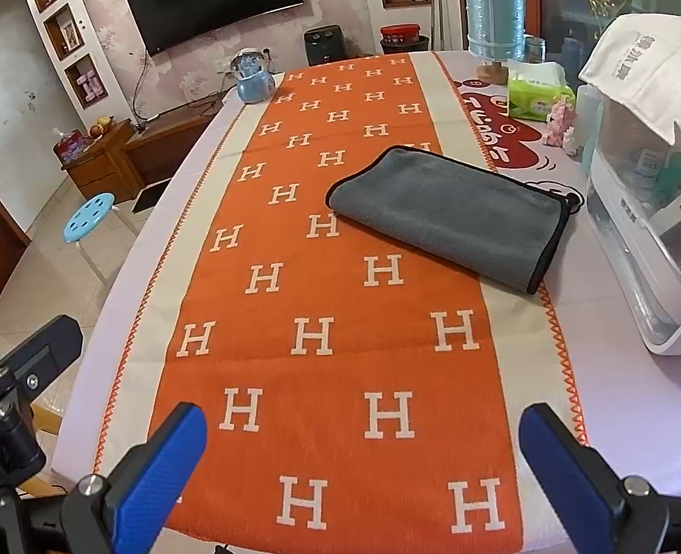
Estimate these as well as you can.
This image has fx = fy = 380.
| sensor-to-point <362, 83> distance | 846 millimetres |
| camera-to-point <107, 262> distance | 1957 millimetres |
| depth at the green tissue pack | 564 millimetres |
